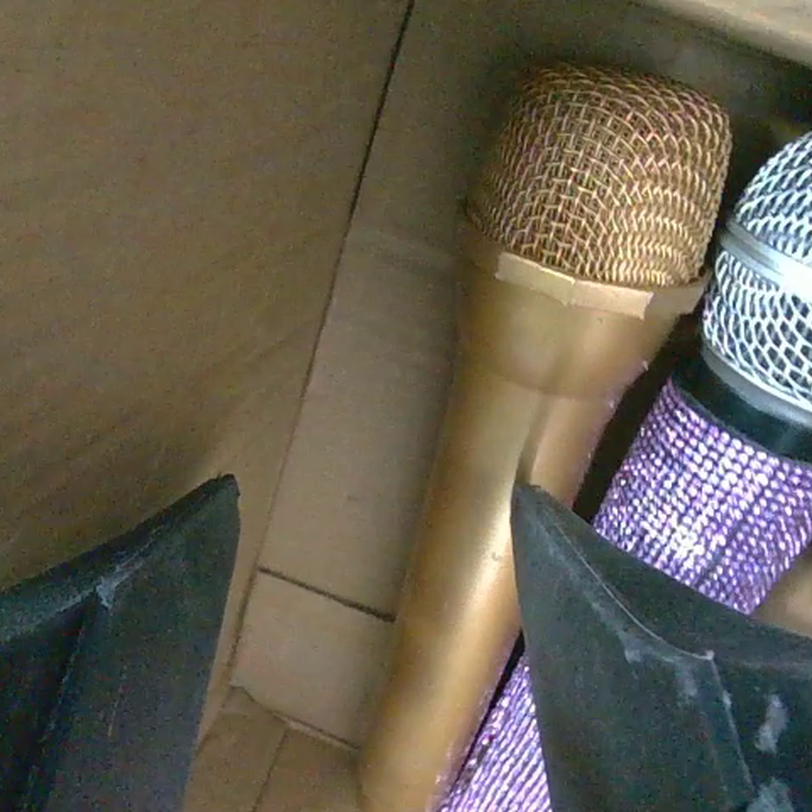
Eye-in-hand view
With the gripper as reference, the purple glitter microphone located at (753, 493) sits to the right.
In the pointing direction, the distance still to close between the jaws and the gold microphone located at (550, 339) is 0.8 inches.
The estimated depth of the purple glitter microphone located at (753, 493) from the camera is 5.7 inches.
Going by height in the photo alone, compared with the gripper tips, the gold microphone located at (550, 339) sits higher.
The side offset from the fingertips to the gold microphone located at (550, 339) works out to 1.4 inches to the right.
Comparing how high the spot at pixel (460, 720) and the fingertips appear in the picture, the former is lower.
